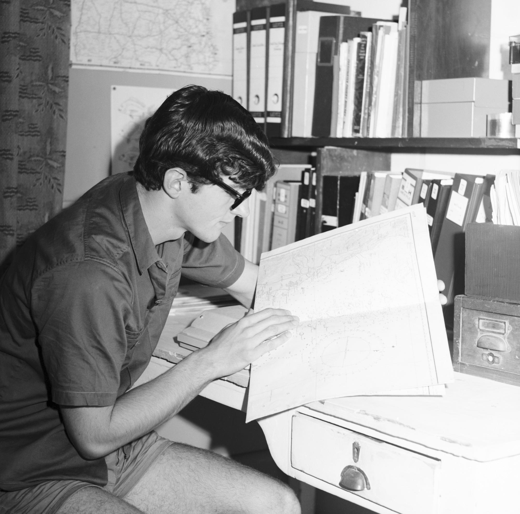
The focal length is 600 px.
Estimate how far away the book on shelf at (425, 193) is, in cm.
143.5
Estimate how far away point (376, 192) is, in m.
1.614
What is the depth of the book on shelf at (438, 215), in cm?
140.2
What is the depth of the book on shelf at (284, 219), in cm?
185.5
